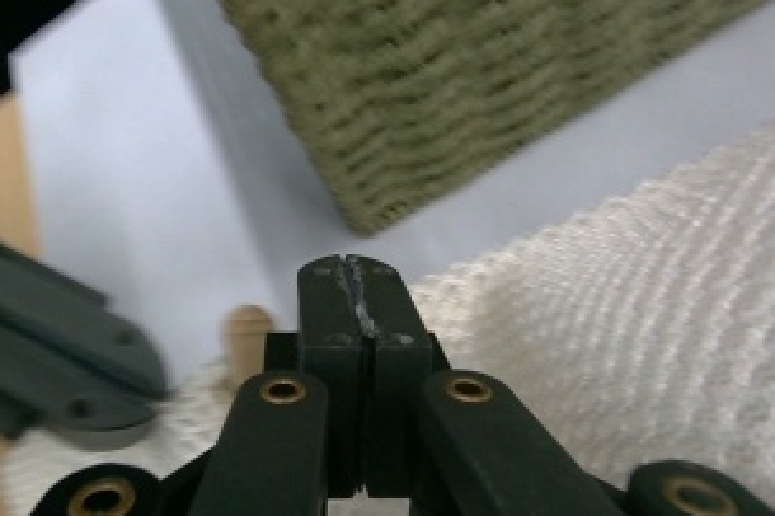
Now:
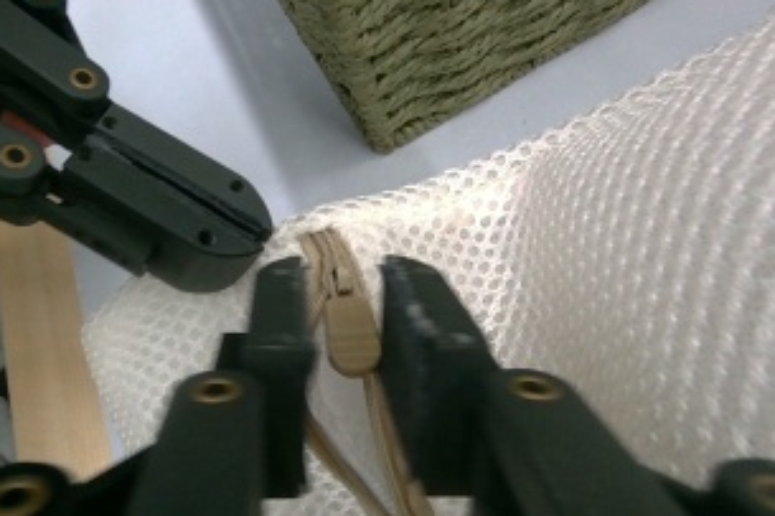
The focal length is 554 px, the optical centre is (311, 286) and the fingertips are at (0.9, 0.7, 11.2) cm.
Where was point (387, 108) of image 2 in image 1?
[364, 195]
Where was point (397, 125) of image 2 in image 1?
[377, 211]
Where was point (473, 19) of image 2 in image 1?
[449, 106]
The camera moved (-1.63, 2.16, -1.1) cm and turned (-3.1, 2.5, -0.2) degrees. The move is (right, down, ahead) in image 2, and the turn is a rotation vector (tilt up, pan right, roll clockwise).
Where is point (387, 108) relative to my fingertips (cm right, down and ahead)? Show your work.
In image 1: (364, 195)
Lens distortion: small
Without the rotation = (364, 195) rotated by (3.1, -2.5, 0.2) degrees = (340, 164)
Parallax in y = 164 - 108 = 56 px
Pixels from centre = 164 - 286 = -122 px
Depth = (focal length * move down - pixels from centre * move ahead) / parallax = (554 * 2.16 - (-122) * (-1.1)) / 56 = (1196.64 - 134.2) / 56 = 1062.44 / 56 = 19.0 cm
Right of the camera = (x - centre x) * depth / focal length = (387 - 311) * 19.0 / 554 = 2.6 cm
Down from the camera = (y - centre y) * depth / focal length = (108 - 286) * 19.0 / 554 = -6.1 cm
Offset = (right, down, depth) - fingertips = (2.6, -6.1, 19.0) - (0.9, 0.7, 11.2) = (1.7, -6.8, 7.8) cm
Between the fingers? no
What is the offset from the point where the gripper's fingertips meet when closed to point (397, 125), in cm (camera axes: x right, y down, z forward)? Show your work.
In image 1: (377, 211)
Lens distortion: small
Without the rotation = (377, 211) rotated by (3.1, -2.5, 0.2) degrees = (353, 181)
Parallax in y = 181 - 125 = 56 px
Pixels from centre = 181 - 286 = -105 px
Depth = (focal length * move down - pixels from centre * move ahead) / parallax = (554 * 2.16 - (-105) * (-1.1)) / 56 = (1196.64 - 115.5) / 56 = 1081.14 / 56 = 19.3 cm
Right of the camera = (x - centre x) * depth / focal length = (397 - 311) * 19.3 / 554 = 3.0 cm
Down from the camera = (y - centre y) * depth / focal length = (125 - 286) * 19.3 / 554 = -5.6 cm
Offset = (right, down, depth) - fingertips = (3.0, -5.6, 19.3) - (0.9, 0.7, 11.2) = (2.1, -6.3, 8.1) cm
Between the fingers? no
